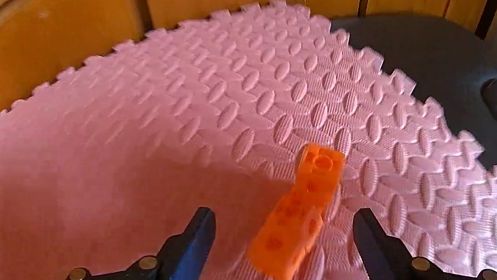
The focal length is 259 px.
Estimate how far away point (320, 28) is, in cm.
29.3
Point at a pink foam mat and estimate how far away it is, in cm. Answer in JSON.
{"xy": [126, 151], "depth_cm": 16.7}
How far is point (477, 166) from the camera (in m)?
0.17
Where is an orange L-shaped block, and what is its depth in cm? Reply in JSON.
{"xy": [300, 213], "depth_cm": 11.7}
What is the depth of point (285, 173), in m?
0.16
